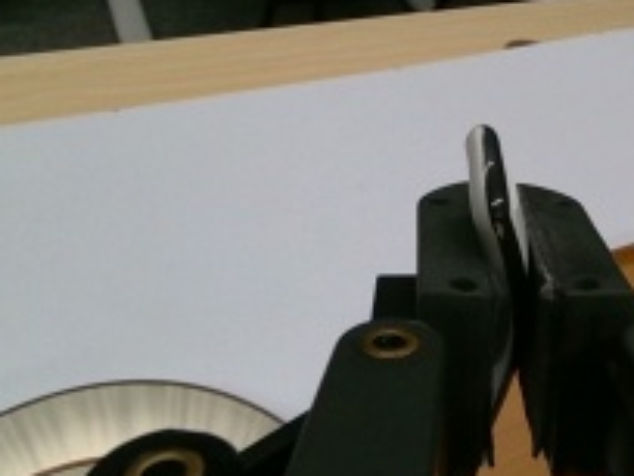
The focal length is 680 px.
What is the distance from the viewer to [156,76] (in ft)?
1.67

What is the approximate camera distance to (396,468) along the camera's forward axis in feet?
0.19

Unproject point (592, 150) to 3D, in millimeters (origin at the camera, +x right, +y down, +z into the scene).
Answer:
(197, -63, 457)

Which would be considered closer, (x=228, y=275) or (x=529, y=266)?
(x=529, y=266)

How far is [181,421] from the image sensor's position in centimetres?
28.3

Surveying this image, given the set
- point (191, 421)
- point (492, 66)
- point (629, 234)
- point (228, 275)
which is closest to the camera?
point (191, 421)

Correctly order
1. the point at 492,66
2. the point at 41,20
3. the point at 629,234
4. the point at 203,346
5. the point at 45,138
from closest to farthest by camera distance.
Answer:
the point at 203,346 → the point at 629,234 → the point at 45,138 → the point at 492,66 → the point at 41,20

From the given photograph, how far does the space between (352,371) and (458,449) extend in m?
0.02

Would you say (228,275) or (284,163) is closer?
(228,275)

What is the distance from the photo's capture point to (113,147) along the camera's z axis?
429mm

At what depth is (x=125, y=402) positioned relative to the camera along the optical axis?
0.28 meters

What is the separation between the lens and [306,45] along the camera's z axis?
55.2 centimetres

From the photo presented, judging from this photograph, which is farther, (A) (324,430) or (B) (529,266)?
(B) (529,266)

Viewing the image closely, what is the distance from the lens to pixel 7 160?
41.7cm

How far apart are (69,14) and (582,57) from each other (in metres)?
1.51

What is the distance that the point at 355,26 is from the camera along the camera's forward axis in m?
0.58

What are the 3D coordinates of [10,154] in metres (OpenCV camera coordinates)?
(-0.168, -0.047, 0.421)

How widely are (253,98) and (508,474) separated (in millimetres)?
297

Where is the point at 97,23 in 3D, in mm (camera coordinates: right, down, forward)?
(-507, -512, 1742)

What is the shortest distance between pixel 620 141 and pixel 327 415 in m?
0.47

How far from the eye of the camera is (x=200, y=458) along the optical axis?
65 millimetres

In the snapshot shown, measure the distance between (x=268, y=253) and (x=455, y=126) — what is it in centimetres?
17.3

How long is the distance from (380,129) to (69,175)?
189mm
